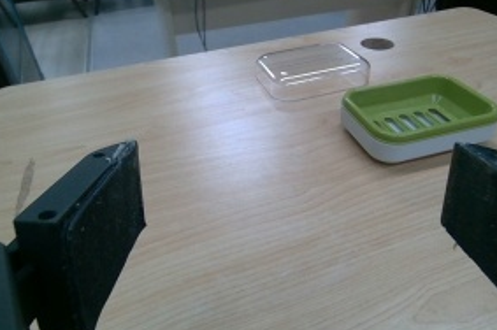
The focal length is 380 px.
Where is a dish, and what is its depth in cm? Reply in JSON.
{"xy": [420, 116], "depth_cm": 39.2}
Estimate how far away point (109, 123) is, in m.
0.438
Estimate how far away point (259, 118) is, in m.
0.426
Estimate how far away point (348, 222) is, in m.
0.297
